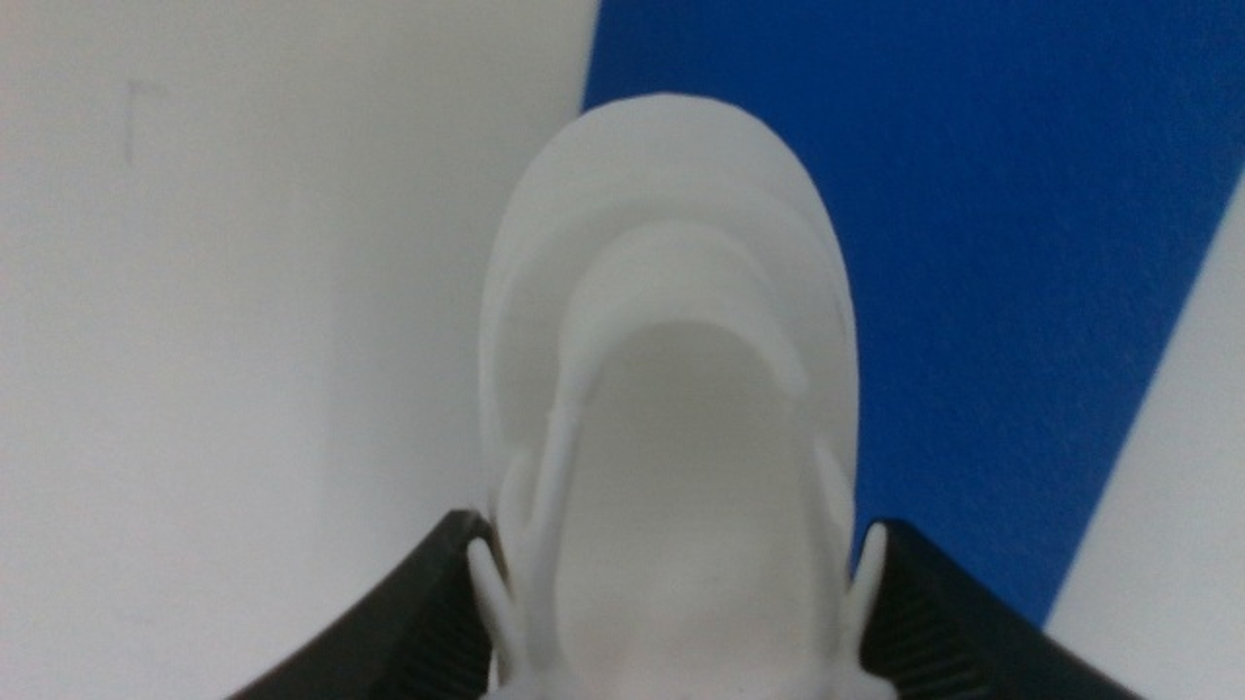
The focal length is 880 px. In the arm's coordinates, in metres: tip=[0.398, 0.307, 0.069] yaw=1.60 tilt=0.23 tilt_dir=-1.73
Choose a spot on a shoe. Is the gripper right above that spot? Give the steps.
Shoe: at (672, 446)
Spot straight below the gripper: (679, 558)
Error right in the picture ≈ -0.003 m
Error up in the picture ≈ 0.014 m
Picture right, in the arm's axes = (cos(yaw), sin(yaw)) = (cos(1.60), sin(1.60)) = (-0.029, 1.000)
Picture up, in the arm's axes = (-sin(yaw), cos(yaw)) = (-1.000, -0.029)
Move = error right · picture right + error up · picture up = -0.003 · (-0.029, 1.000) + 0.014 · (-1.000, -0.029) = (-0.014, -0.003) m
New position = tip + move = (0.398, 0.307) + (-0.014, -0.003) = (0.384, 0.304) m
Length of the move = √((-0.014)² + (-0.003)²) = 0.014 m
Lined up (within 0.02 m)? 0.014 < 0.02, so yes
